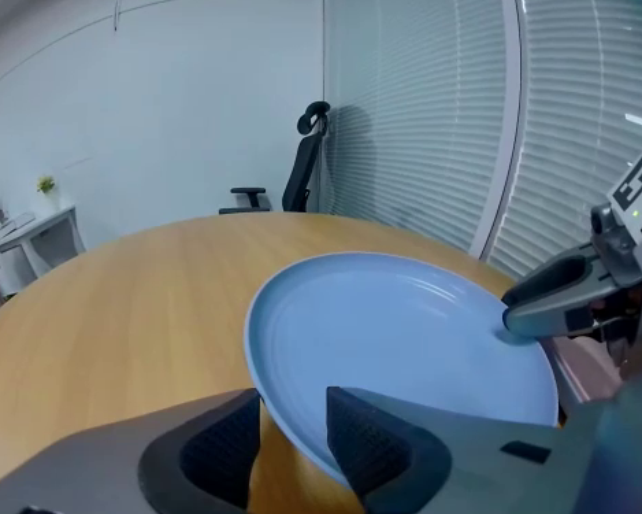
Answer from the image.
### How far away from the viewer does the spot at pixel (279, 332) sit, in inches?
6.5 inches

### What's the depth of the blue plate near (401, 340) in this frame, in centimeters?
14.9 centimeters

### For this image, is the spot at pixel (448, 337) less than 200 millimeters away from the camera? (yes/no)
Yes

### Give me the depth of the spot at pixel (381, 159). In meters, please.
0.802 meters

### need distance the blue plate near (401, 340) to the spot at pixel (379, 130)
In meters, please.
0.858 meters

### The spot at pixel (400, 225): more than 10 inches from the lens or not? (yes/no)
Yes

